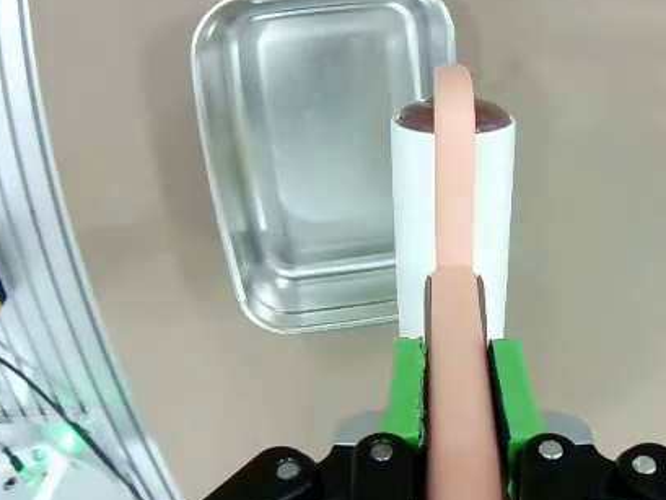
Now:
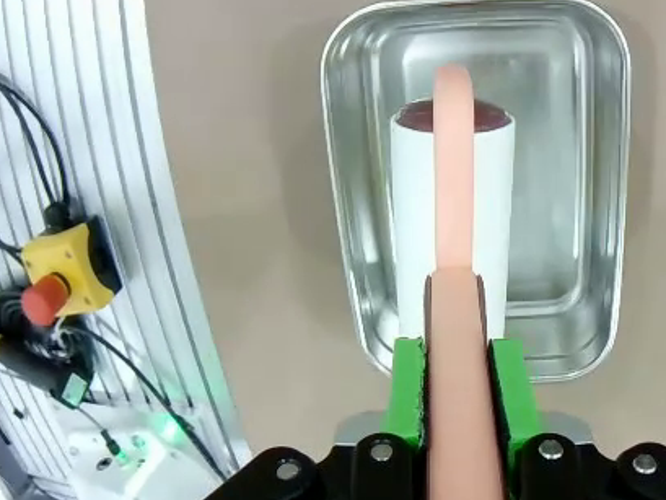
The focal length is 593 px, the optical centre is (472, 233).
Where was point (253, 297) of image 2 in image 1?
[137, 278]
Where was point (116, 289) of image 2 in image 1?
[2, 299]
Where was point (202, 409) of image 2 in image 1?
[95, 413]
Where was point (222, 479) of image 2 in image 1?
[127, 482]
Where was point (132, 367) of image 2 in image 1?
[25, 379]
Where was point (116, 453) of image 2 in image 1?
[20, 470]
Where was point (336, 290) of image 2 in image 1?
[215, 265]
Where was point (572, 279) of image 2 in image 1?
hidden
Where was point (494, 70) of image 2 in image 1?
[338, 50]
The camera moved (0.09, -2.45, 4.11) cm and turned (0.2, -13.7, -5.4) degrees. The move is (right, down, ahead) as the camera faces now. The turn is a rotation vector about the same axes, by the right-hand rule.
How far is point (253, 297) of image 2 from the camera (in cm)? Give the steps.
Match in image 1: (137, 278)
Lens distortion: too large to triangulate
Estimated depth ≈ 34.1 cm
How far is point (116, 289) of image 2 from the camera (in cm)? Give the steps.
Match in image 1: (2, 299)
Lens distortion: too large to triangulate
Estimated depth ≈ 49.7 cm
